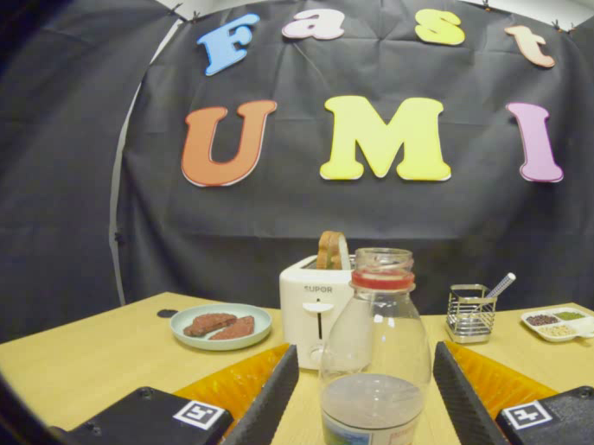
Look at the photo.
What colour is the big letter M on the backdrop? Yellow
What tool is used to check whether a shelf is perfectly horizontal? A spirit level
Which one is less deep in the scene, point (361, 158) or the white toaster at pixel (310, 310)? white toaster at pixel (310, 310)
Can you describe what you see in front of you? I see a clear bottle between my gripper's fingers, with a plate of what looks like meat, a white toaster, a small wire basket and a divided dish on a table, in front of a dark backdrop with colourful letters.
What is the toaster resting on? The toaster is resting on the light wooden table.
